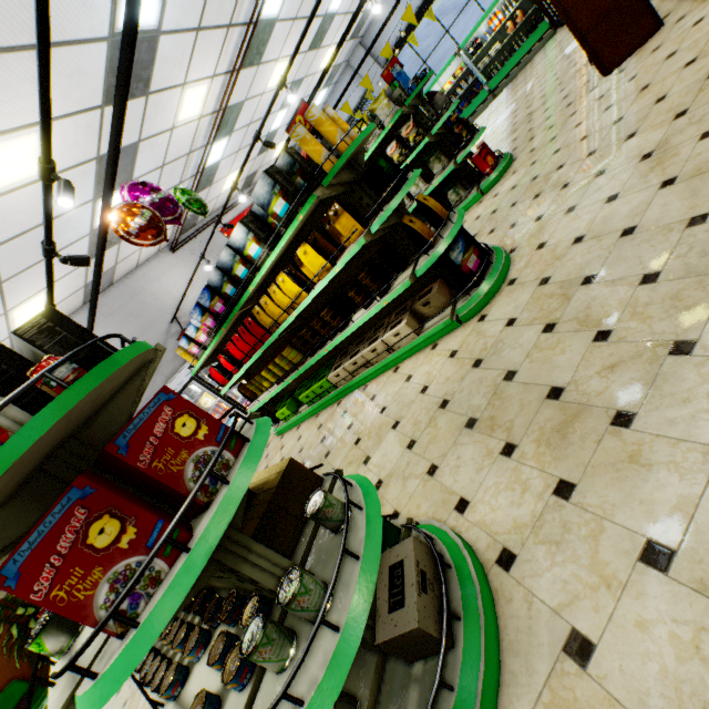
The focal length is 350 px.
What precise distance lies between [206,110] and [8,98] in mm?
4279

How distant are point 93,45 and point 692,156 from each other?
611 centimetres

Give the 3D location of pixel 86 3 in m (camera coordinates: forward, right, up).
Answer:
(3.76, -2.84, 3.72)

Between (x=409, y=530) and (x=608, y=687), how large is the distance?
45.4 inches

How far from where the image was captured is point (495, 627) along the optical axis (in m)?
1.55

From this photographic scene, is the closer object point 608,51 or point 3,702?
point 608,51

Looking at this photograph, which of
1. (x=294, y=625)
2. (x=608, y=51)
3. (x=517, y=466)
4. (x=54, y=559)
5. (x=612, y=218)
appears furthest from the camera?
(x=608, y=51)

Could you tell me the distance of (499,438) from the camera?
7.43 ft

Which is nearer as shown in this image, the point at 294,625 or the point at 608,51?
the point at 294,625

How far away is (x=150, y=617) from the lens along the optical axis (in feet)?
3.34

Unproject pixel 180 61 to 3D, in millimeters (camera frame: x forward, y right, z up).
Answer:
(5605, -2759, 4633)

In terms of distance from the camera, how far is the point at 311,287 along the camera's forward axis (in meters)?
3.96

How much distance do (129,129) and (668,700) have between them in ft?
26.1

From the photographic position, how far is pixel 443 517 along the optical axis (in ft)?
7.25

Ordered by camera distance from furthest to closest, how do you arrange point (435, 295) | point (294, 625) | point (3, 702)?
point (3, 702)
point (435, 295)
point (294, 625)

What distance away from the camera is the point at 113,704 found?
15.4 feet

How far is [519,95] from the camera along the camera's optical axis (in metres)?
9.29

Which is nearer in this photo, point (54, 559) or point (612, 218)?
point (54, 559)

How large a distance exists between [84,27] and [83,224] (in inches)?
131

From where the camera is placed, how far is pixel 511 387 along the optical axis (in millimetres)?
2477

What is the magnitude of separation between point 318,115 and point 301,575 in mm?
3389

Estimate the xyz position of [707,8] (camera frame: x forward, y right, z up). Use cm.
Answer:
(380, 378, 371)

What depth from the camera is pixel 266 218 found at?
3.88 m
